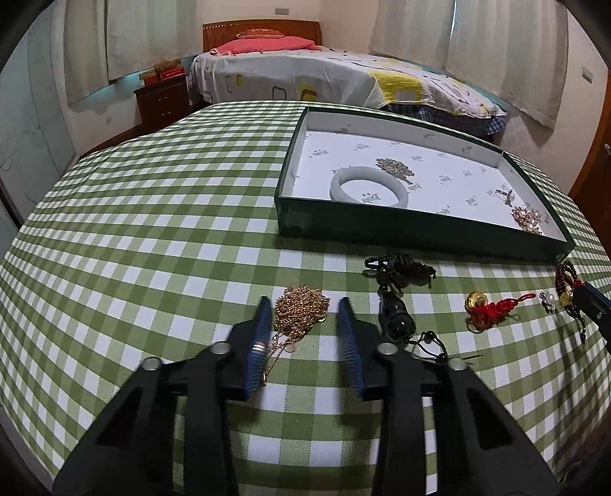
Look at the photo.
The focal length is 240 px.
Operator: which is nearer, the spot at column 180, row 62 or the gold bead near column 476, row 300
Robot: The gold bead near column 476, row 300
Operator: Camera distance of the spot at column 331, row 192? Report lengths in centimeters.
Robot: 19.1 centimeters
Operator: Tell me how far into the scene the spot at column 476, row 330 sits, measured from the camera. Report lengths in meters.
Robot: 0.118 meters
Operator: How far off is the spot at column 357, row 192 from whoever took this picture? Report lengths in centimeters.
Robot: 20.2 centimeters
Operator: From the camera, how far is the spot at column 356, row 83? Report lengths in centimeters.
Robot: 46.7 centimeters
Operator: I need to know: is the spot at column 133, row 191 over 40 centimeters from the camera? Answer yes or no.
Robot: No
